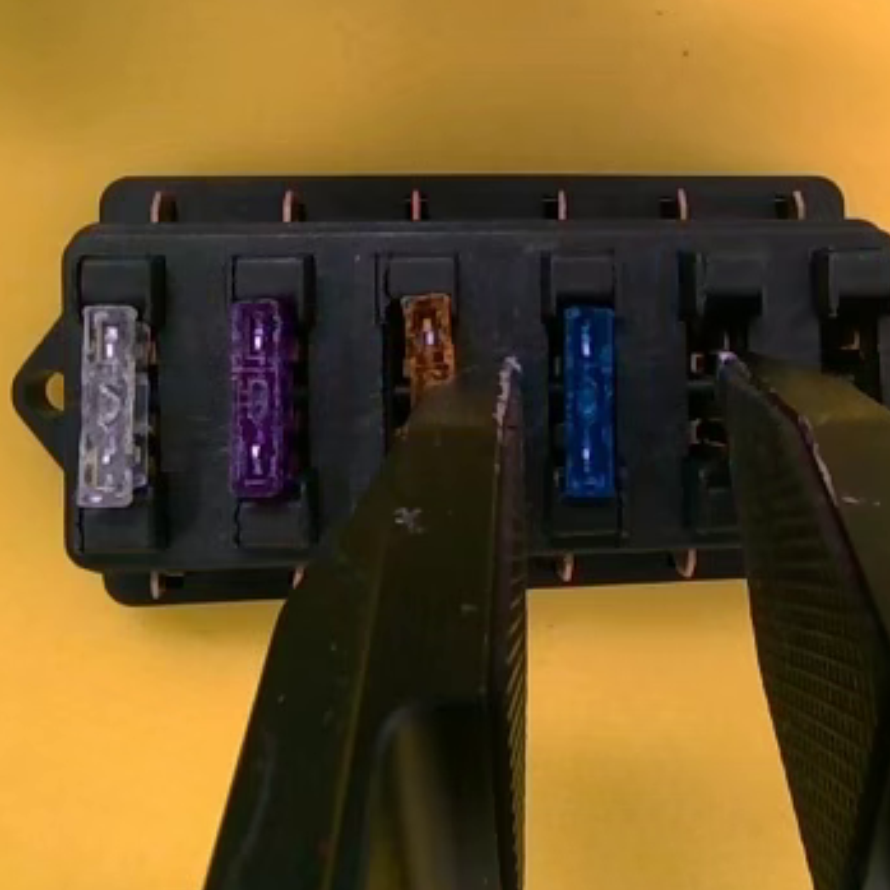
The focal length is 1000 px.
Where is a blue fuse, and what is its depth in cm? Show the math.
Position in the image: (587, 401)
Edge pixels: (589, 304), (589, 498)
Span in pixels = 498 − 304 = 194 px
True span ≈ 2.1 cm
Depth = focal length × true span / span in pixels = 1000 × 2.1 / 194 = 10.8 cm
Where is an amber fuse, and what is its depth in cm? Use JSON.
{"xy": [424, 340], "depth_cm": 11.0}
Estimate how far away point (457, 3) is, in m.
0.134
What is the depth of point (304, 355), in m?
0.109
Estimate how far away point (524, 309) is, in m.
0.112
